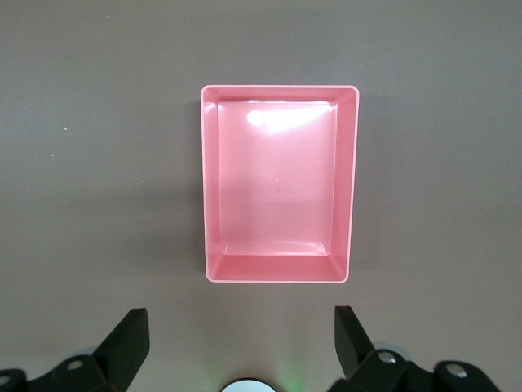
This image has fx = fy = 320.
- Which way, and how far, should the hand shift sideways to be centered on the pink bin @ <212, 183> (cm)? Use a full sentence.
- Compared with the fingertips, the pink bin @ <212, 183> sits off to the side by 7.5 centimetres left.
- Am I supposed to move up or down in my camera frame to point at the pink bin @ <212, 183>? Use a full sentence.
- To face the pink bin @ <212, 183> head-on, the arm should shift in its camera frame up.
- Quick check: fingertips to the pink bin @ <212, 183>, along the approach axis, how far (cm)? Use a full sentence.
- The forward offset of the pink bin @ <212, 183> from the gripper's fingertips along the gripper's axis is 39.7 centimetres.
